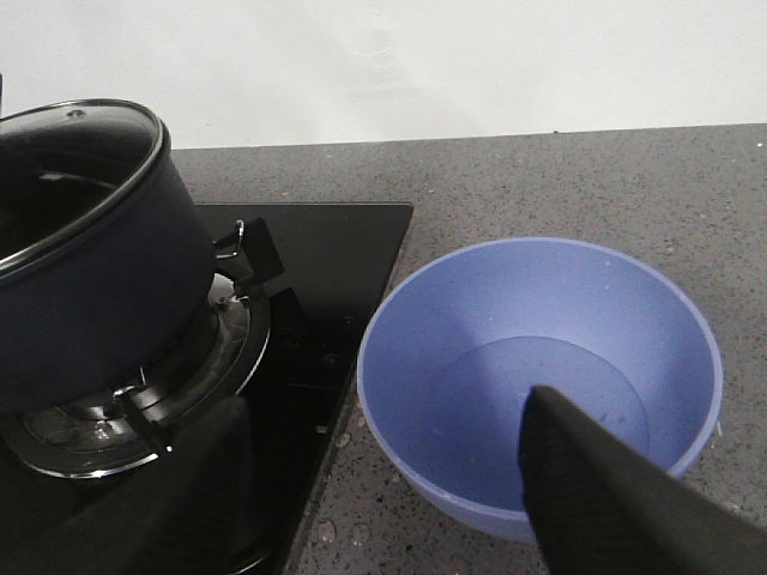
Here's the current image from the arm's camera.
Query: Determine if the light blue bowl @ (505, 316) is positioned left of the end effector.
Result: nope
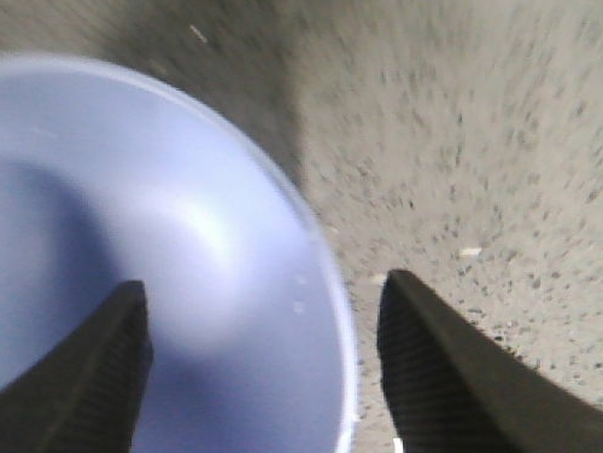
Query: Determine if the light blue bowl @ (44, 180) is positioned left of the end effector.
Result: yep
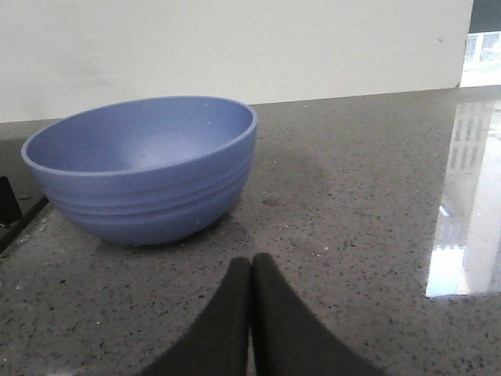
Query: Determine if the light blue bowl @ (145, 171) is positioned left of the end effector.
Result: yep
